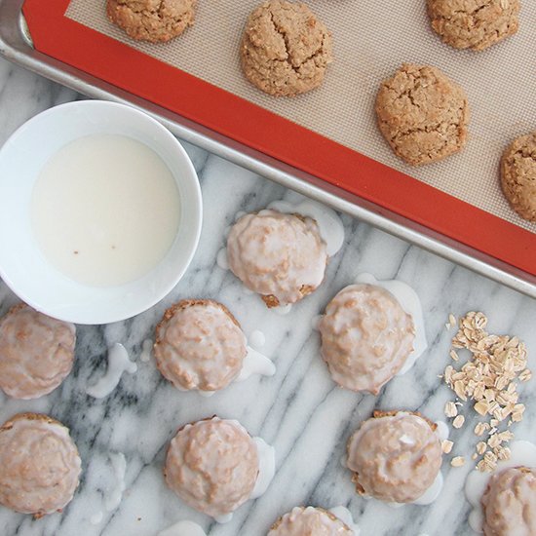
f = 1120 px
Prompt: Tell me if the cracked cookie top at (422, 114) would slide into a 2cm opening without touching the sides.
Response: No

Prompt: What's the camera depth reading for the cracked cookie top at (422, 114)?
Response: 61.3cm

